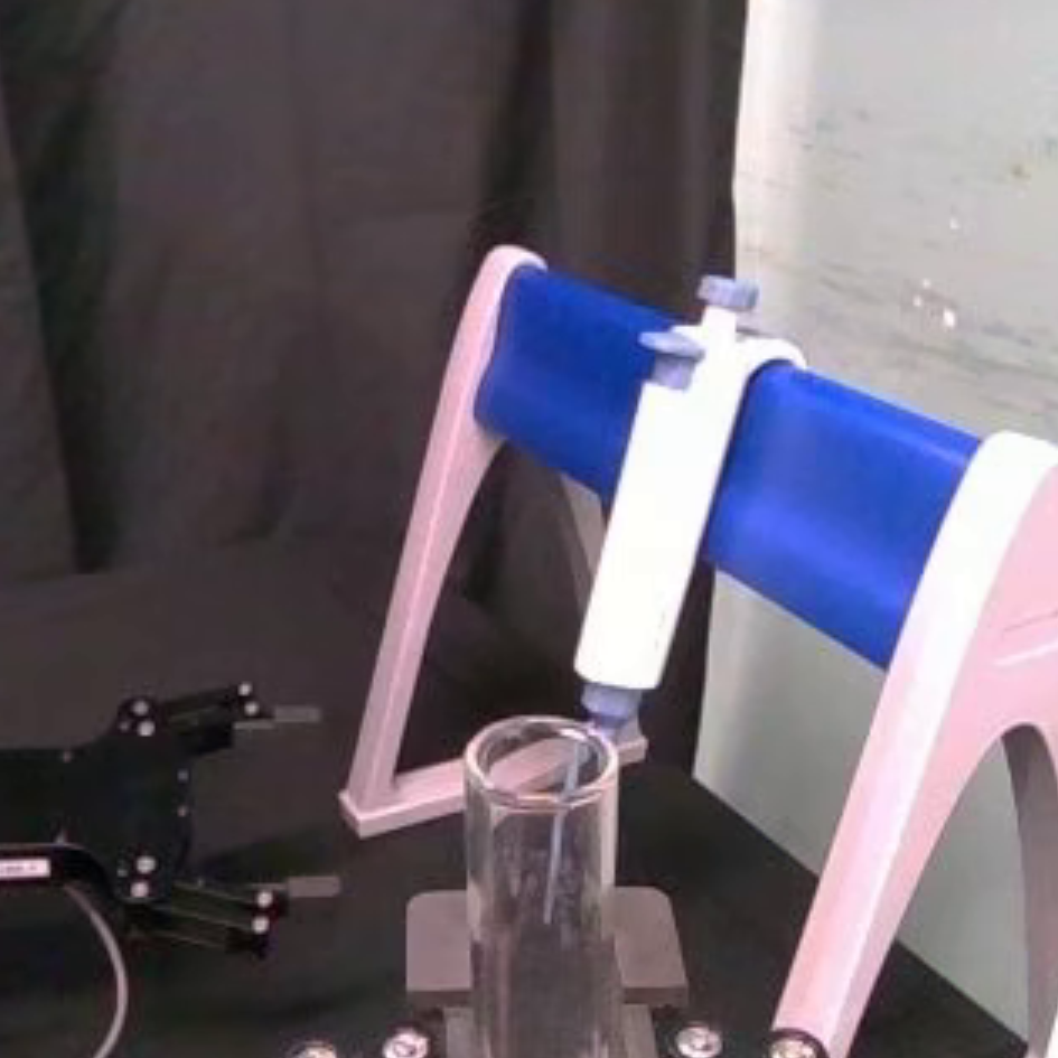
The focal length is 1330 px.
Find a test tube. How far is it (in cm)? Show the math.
Pixel: (542, 831)
Opposite edges: (475, 958), (612, 958)
Apparent size = 612 - 475 = 137 px
True size ≈ 1.5 cm
Distance = focal length × true size / apparent size = 1330 × 1.5 / 137 = 14.6 cm
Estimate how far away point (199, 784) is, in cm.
67.3
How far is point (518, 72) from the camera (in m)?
0.88
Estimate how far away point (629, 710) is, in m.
0.45
